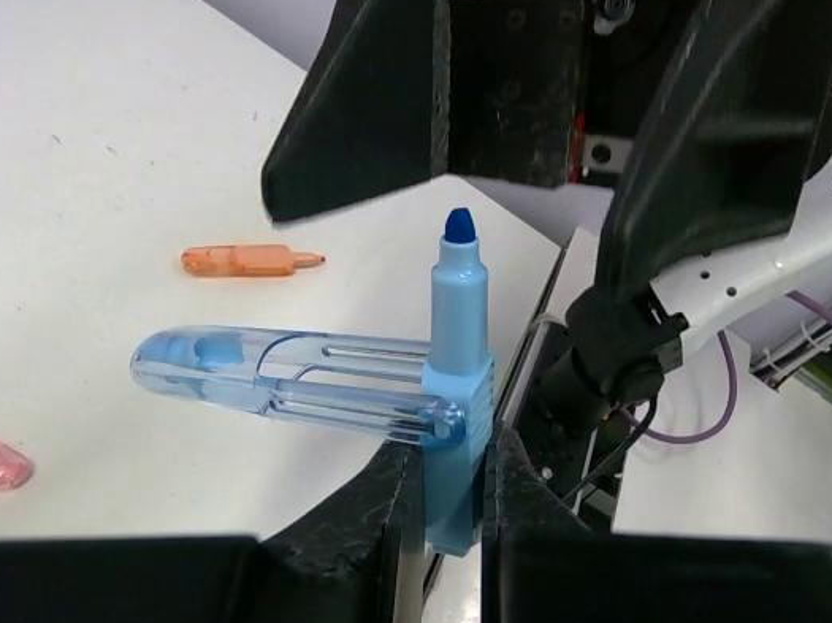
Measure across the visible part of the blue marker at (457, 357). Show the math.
True size: about 7.0 cm
Edges: (457, 210), (457, 555)
Size in the image = 555 - 210 = 345 px
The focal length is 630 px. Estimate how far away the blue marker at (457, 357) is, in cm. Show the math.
Distance = focal length * true size / size in the image = 630 * 7.0 / 345 = 12.8 cm
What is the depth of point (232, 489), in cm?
38.3
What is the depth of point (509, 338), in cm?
59.1
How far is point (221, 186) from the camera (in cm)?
52.5
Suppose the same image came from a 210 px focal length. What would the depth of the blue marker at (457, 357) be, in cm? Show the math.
Distance = focal length * true size / size in the image = 210 * 7.0 / 345 = 4.3 cm
